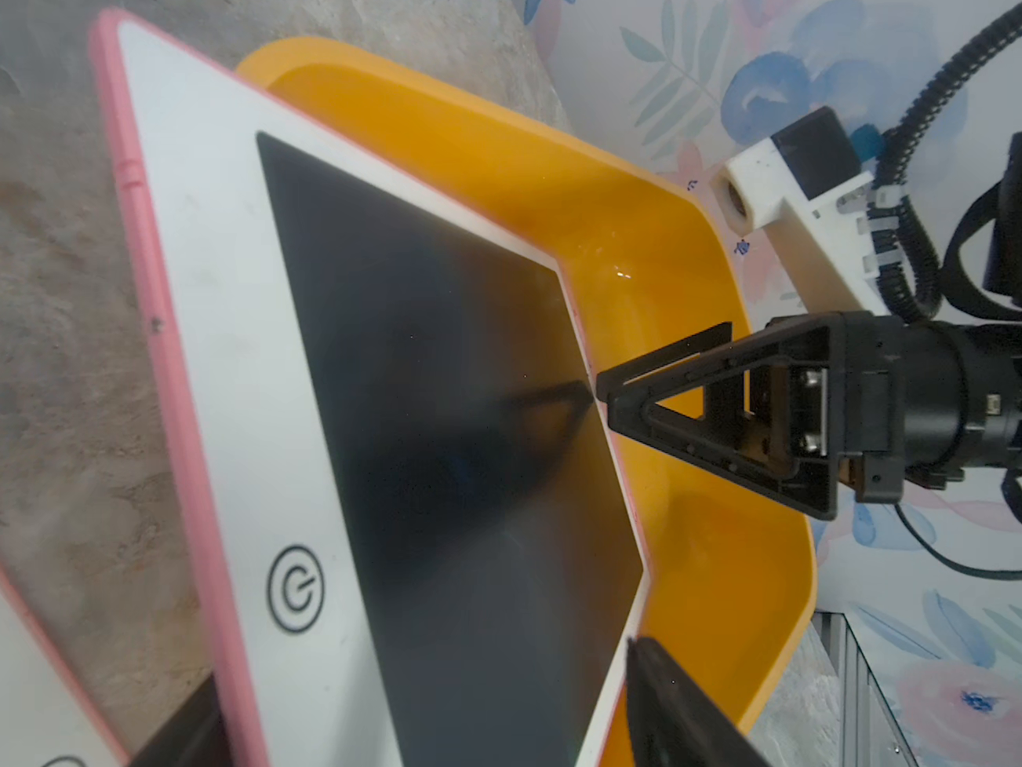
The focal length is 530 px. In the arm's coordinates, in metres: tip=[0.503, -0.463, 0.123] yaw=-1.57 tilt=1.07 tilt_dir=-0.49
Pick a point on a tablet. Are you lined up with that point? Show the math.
Tablet: pixel (411, 527)
Spot straight below the gripper: (425, 657)
Offset right in the image ~ -0.002 m
Offset up in the image ~ 0.022 m
Image right, in the arm's axes = (cos(yaw), sin(yaw)) = (cos(-1.57), sin(-1.57)) = (0.001, -1.000)
Image up, in the arm's axes = (-sin(yaw), cos(yaw)) = (1.000, 0.001)
Move = offset right * image right + offset up * image up = -0.002 * (0.001, -1.000) + 0.022 * (1.000, 0.001) = (0.022, 0.002) m
Goal = tip + move = (0.503, -0.463) + (0.022, 0.002) = (0.525, -0.461) m
Length of the move = sqrt(0.022**2 + 0.002**2) = 0.022 m
Lined up (within 0.02 m)? 0.022 >= 0.02, so no
